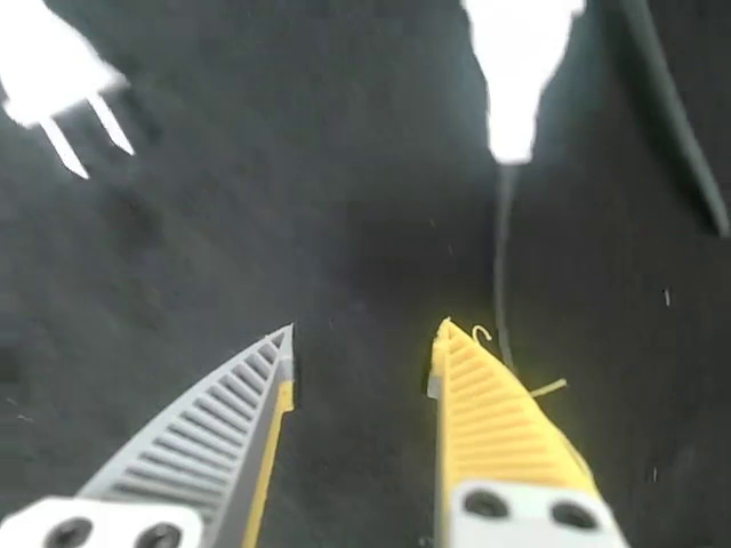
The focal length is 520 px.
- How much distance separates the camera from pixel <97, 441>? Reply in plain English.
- Somewhere near 150 mm.
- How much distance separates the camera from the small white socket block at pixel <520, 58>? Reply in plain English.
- Somewhere near 113 mm.
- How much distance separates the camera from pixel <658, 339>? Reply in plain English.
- Somewhere near 146 mm.
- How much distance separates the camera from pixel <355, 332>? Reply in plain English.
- Somewhere near 140 mm.
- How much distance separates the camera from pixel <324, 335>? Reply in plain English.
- Somewhere near 140 mm.
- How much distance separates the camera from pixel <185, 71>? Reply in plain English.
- Somewhere near 114 mm.
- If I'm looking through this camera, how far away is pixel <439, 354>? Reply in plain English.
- Around 110 mm.
